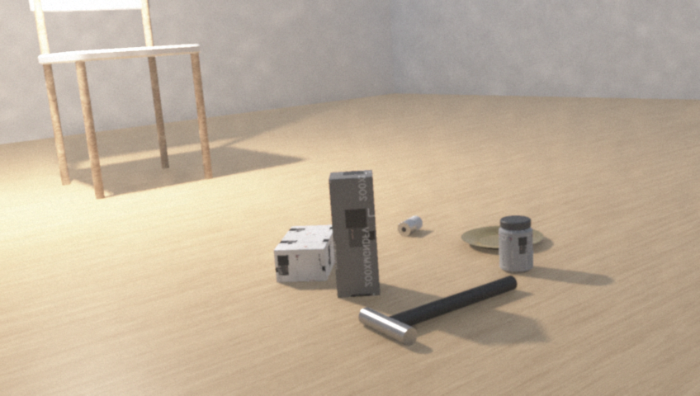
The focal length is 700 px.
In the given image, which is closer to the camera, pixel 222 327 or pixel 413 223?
pixel 222 327

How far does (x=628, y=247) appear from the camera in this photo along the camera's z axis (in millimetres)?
1376

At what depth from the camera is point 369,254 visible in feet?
3.931

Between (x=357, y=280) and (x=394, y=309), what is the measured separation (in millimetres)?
96

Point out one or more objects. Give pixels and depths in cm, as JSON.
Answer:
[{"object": "jar", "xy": [516, 244], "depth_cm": 125.7}, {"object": "battery", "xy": [409, 226], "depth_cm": 155.3}, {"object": "hammer", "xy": [431, 310], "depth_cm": 108.1}, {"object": "box", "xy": [305, 254], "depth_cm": 130.0}]

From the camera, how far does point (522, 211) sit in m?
1.709

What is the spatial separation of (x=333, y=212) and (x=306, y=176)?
3.898 feet

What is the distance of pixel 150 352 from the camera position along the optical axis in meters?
1.046

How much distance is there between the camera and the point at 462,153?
8.593ft

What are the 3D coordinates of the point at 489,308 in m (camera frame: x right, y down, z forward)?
(0.224, 0.176, 1.124)

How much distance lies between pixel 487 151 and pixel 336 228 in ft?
5.056

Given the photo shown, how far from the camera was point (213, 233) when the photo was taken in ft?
5.622

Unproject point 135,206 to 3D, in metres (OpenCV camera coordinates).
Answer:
(-0.634, 0.026, 2.082)

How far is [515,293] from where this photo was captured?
1.180 m

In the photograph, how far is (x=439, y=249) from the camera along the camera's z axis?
145.2 centimetres

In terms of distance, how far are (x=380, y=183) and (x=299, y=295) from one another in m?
0.968

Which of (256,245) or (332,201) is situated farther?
(256,245)

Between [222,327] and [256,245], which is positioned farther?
[256,245]
